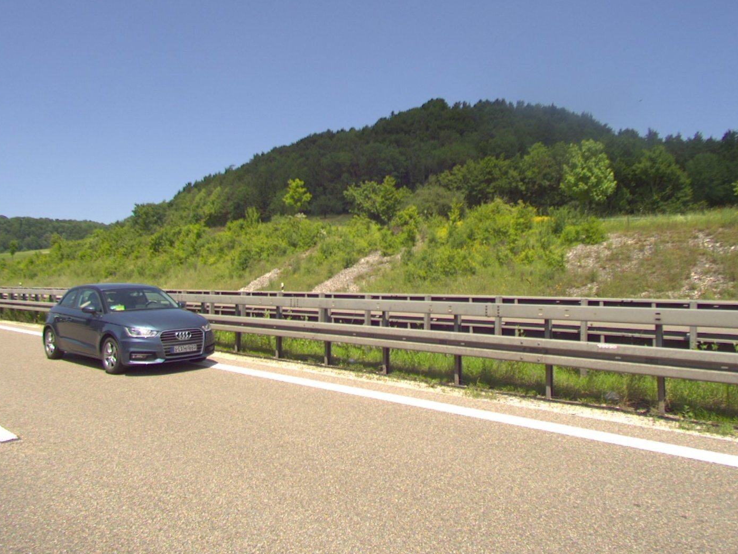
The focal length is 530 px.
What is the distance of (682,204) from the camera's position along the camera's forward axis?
7323 cm

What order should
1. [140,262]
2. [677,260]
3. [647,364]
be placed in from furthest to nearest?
1. [140,262]
2. [677,260]
3. [647,364]

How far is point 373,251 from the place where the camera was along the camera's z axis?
46.5 metres

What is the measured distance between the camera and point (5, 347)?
11.7 metres

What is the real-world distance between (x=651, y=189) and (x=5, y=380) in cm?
8527

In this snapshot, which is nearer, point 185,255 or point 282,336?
point 282,336

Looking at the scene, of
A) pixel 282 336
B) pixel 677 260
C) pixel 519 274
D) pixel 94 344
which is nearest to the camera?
pixel 94 344

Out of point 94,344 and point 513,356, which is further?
point 94,344

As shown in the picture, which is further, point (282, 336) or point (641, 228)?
point (641, 228)

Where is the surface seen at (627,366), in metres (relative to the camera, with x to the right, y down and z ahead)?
(2.89, 0.97, 6.02)

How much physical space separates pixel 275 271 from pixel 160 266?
17.1 metres

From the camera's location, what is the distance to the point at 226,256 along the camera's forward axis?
2262 inches

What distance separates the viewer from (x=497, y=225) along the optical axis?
39.8 meters

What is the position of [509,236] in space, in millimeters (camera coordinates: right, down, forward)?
(9501, -2642, 36121)

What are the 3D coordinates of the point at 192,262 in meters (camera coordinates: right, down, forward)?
(-20.22, -1.67, 59.59)

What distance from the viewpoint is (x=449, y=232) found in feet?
133

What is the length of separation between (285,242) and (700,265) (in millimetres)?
37616

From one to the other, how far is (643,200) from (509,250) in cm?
4936

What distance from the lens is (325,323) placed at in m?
10.9

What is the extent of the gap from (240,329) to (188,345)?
1699 millimetres

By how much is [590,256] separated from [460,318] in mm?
27907

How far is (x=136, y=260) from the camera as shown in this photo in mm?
73041

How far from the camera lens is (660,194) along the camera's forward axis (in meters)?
74.4
